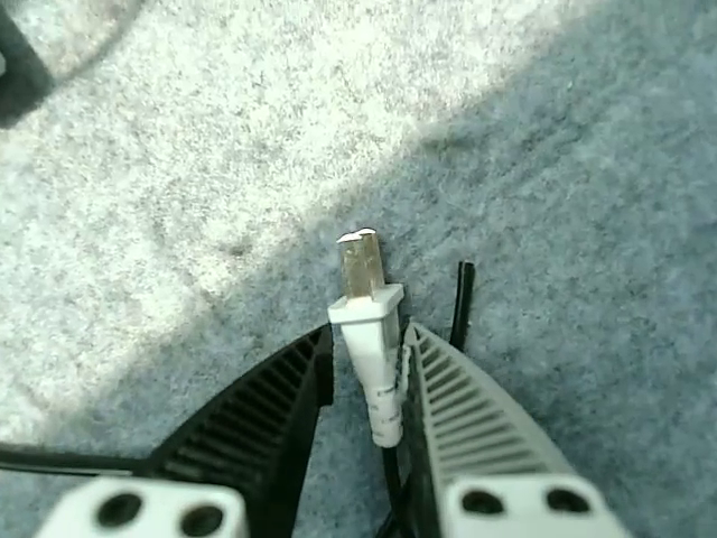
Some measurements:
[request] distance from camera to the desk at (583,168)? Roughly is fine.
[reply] 13cm.
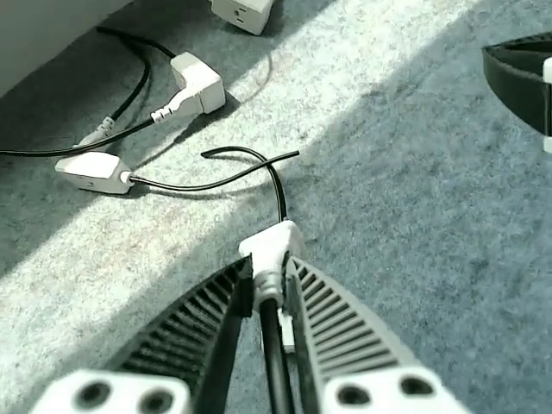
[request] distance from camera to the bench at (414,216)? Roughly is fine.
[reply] 25cm.
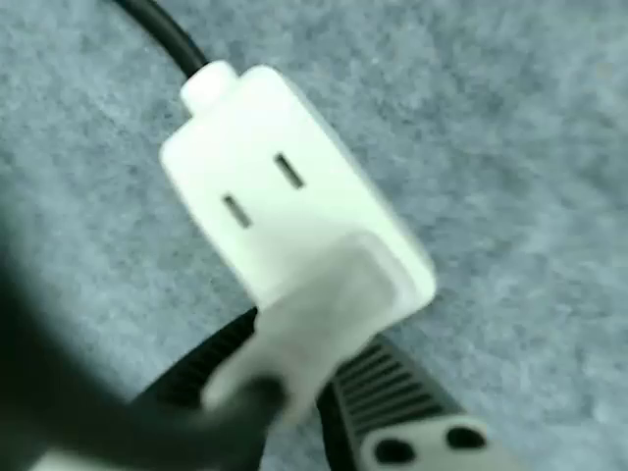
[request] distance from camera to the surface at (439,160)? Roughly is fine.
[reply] 8cm.
